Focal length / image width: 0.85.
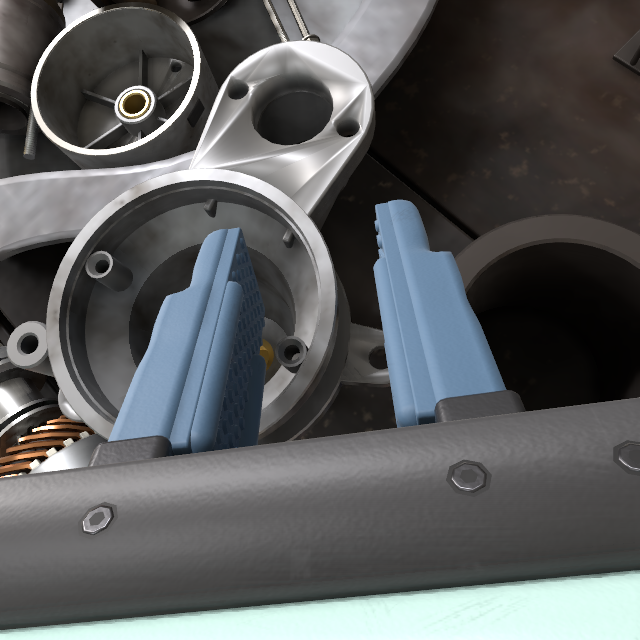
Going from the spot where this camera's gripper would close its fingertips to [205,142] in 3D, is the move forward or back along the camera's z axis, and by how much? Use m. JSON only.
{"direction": "forward", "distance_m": 0.024}

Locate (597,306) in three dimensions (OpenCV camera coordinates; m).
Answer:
(0.107, -0.005, 0.211)

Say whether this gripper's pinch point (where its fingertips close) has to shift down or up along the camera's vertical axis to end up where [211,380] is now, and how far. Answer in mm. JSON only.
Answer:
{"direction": "down", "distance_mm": 28}

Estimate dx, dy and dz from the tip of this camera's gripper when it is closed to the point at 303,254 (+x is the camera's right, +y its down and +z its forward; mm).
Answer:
(-4, -4, 23)

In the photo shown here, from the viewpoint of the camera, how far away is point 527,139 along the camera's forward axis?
0.270 metres

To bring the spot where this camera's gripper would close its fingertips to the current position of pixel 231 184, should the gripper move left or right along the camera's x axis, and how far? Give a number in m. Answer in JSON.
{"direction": "left", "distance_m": 0.027}

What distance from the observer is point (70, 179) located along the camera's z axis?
233mm

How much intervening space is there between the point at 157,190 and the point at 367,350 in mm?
87

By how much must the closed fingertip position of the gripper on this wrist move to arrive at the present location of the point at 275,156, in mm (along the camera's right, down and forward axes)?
(-13, -35, 19)

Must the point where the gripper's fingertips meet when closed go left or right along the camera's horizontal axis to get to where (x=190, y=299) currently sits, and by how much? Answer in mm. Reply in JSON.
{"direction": "left", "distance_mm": 27}

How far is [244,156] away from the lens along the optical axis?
0.174 m

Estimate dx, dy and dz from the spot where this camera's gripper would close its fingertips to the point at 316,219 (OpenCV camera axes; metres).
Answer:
(0.000, -0.015, 0.019)

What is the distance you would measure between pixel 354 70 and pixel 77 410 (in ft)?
0.443

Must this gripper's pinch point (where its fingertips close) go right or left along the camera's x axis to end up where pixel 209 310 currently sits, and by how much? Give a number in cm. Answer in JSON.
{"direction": "left", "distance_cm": 2.2}

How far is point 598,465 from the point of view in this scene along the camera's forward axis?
59mm

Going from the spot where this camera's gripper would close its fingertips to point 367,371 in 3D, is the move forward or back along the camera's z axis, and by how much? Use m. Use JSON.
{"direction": "forward", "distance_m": 0.035}

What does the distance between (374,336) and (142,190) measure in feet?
0.296

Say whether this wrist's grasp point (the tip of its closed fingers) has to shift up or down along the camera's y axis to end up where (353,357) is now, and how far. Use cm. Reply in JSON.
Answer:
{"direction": "down", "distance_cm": 3.0}

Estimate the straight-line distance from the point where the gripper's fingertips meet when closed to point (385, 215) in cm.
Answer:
2.6

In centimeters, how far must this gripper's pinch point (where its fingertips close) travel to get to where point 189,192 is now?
5.5
